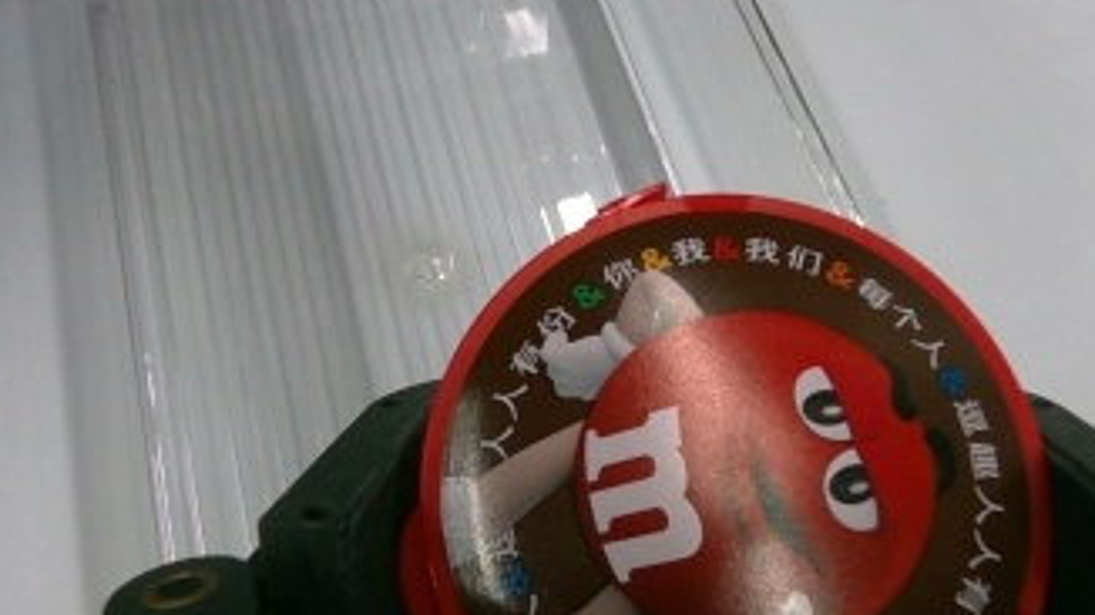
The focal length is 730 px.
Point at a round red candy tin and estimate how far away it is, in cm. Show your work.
Pixel: (737, 536)
Edge pixels: (424, 487), (1042, 487)
Size in the image = 1042 - 424 = 618 px
Real size ~ 6.7 cm
Distance = focal length * real size / size in the image = 730 * 6.7 / 618 = 7.9 cm
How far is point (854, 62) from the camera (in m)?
0.237
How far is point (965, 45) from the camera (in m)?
0.244
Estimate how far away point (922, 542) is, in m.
0.078
